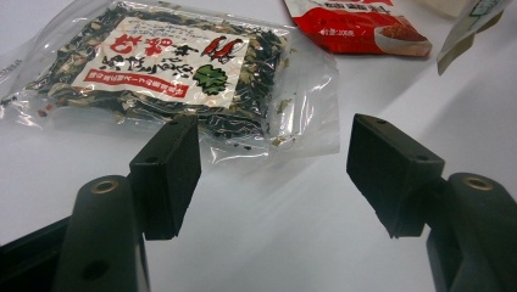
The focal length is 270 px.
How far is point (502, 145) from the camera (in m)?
0.221
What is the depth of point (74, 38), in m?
0.222
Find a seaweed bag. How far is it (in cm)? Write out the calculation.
Position in the image: (151, 61)
Opposite edges: (30, 51), (335, 111)
Span in the image = sqrt((335 - 30)^2 + (111 - 51)^2) = 311 px
Actual span: about 25.2 cm
Distance = focal length * actual span / span in the image = 270 * 25.2 / 311 = 21.9 cm
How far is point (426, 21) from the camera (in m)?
0.336
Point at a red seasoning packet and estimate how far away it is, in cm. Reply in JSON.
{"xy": [352, 27], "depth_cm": 26.4}
